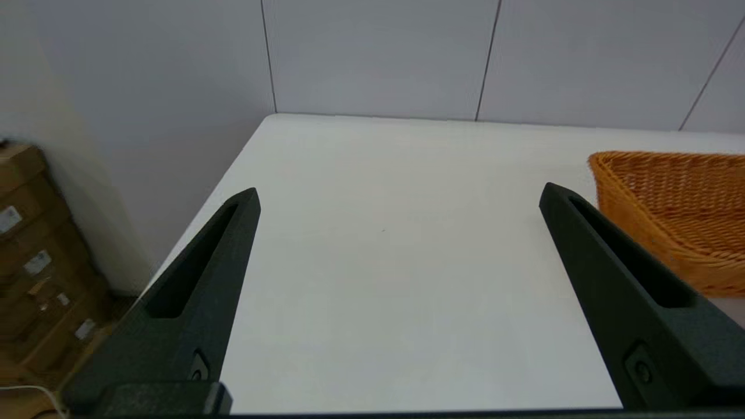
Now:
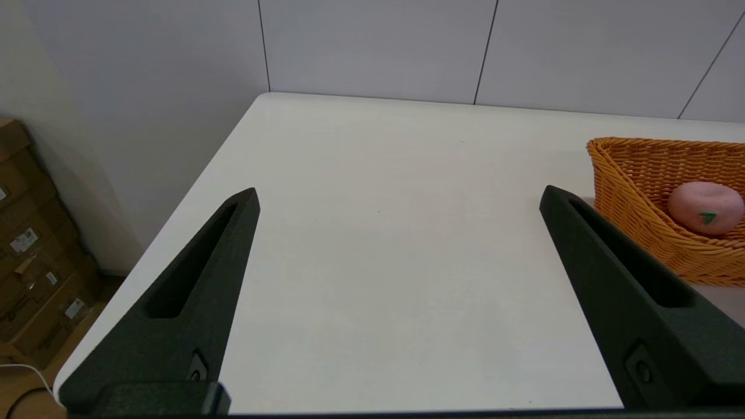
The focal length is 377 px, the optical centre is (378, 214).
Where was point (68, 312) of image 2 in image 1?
[79, 332]
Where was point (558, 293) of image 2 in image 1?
[563, 307]
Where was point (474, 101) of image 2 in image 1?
[476, 117]
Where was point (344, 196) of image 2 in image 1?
[350, 214]
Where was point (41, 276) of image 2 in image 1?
[53, 297]
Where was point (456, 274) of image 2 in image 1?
[460, 290]
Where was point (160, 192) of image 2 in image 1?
[170, 213]
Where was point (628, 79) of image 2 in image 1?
[627, 93]
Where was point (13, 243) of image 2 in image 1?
[27, 265]
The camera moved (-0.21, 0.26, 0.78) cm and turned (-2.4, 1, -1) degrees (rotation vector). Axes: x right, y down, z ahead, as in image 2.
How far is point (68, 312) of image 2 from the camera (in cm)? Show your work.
In image 1: (79, 332)
Lens distortion: small
Without the rotation = (79, 332) rotated by (2.4, -1, 1) degrees = (70, 311)
Shift in x = 70 - 68 = 2 px, too small to triangulate
Estimated depth ≈ 102.1 cm
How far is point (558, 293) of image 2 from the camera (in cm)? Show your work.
In image 1: (563, 307)
Lens distortion: small
Without the rotation = (563, 307) rotated by (2.4, -1, 1) degrees = (552, 293)
Shift in x = 552 - 558 = -6 px, too small to triangulate
Estimated depth ≈ 38.4 cm
